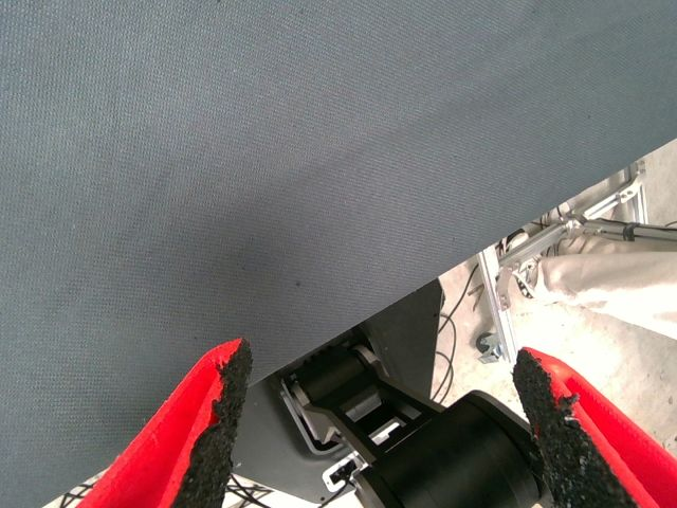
Input: How far are the surface at (319,88) and the surface at (121,468) from each other in centimeters? Roughly is fine. Write numbers in words.
Output: Twelve centimetres
Input: Which is farther away in this picture, the surface at (319,88) or the surface at (121,468)?
Output: The surface at (319,88)
Input: Camera-wise, the surface at (519,216) or the surface at (98,108), which is closer?
Output: The surface at (98,108)
Input: Please compute the straight-line distance between the surface at (519,216) and the surface at (98,108). (in centimeters) Roughly is fine. Write numbers in words.
Output: Sixteen centimetres
Input: Need to know the nearer one: the surface at (220,127) or the surface at (553,270).
Output: The surface at (220,127)
Input: What's the distance to the surface at (139,33) from the camera position in centimeters? Roughly is fine. Write numbers in words.
Output: Eleven centimetres
